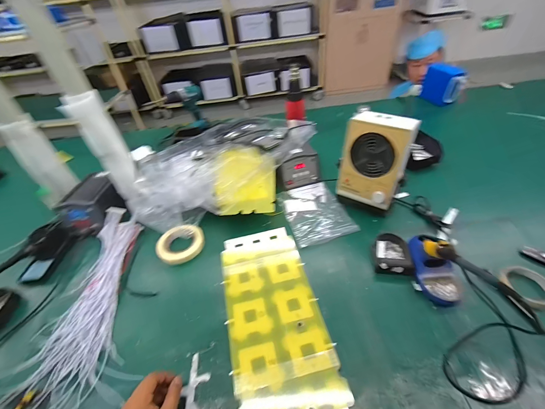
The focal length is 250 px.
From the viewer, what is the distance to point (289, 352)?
347 mm

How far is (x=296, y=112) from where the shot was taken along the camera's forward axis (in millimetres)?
995

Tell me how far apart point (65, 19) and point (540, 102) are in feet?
8.091

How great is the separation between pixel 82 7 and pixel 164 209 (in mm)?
1908

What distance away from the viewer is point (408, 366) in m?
0.437

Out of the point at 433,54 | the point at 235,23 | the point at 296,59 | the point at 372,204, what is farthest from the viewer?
the point at 296,59

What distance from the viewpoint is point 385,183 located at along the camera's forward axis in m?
0.616

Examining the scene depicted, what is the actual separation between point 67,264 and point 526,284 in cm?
107.1

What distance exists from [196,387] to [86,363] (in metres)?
0.220

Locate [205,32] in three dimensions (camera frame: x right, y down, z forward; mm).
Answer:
(-601, -1542, 2265)

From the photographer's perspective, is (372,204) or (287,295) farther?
(372,204)

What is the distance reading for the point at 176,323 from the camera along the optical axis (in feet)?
1.739

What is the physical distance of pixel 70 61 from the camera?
1.875 feet

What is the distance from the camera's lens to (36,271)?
25.63 inches

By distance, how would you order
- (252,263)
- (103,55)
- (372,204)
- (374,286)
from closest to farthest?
(252,263)
(374,286)
(372,204)
(103,55)

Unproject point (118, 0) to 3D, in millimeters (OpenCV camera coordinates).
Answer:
(-1263, -1680, 2081)

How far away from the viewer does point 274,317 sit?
38.4 cm

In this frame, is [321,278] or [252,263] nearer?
[252,263]

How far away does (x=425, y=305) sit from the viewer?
0.507 meters

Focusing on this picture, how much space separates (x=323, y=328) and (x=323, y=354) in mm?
34

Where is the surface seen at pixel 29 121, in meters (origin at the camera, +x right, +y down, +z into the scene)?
(-0.623, -0.212, 0.648)

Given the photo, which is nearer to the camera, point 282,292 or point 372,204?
point 282,292

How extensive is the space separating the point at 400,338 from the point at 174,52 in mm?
2822
